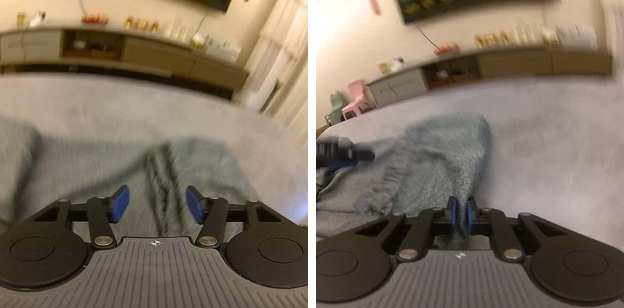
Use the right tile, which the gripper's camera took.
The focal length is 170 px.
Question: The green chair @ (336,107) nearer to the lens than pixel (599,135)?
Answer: no

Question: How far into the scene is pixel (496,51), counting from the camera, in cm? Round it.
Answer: It's about 118 cm away.

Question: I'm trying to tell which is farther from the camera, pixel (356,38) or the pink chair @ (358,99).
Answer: Farther: the pink chair @ (358,99)

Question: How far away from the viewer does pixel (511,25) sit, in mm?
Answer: Around 1294 mm.

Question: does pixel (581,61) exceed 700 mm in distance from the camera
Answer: yes

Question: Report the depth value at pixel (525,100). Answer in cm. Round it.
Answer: The camera is 31 cm from pixel (525,100).

